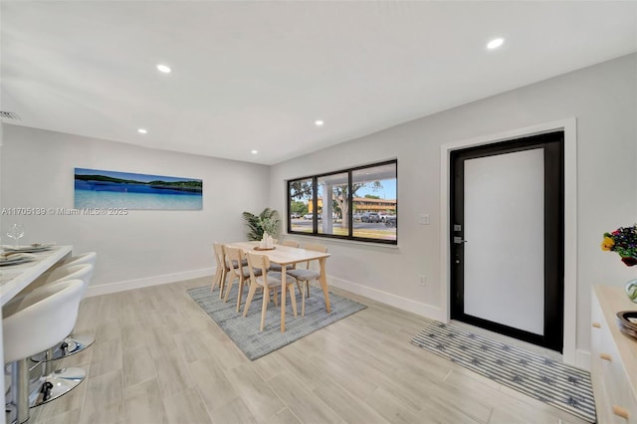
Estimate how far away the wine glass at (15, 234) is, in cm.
229.1
